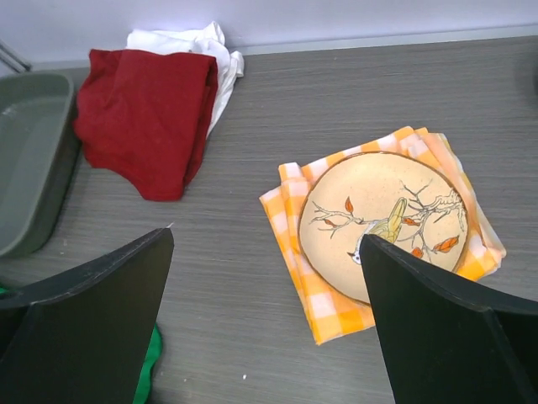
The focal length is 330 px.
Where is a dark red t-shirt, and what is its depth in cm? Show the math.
Location: (147, 119)
Opposite edges: (128, 180), (155, 54)
Size in pixels = √((155 − 128)² + (180 − 54)²) = 129 px
Actual size ≈ 20.5 cm
Distance from the camera = focal length × actual size / size in pixels = 330 × 20.5 / 129 = 52.4 cm
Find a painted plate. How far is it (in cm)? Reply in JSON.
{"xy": [383, 223], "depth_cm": 41.4}
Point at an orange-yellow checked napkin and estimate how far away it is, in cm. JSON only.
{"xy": [324, 286], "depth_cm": 39.3}
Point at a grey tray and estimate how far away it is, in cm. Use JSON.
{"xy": [24, 161], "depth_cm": 62.3}
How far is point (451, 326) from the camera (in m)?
0.07
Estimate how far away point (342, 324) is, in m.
0.38
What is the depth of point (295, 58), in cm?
56.2
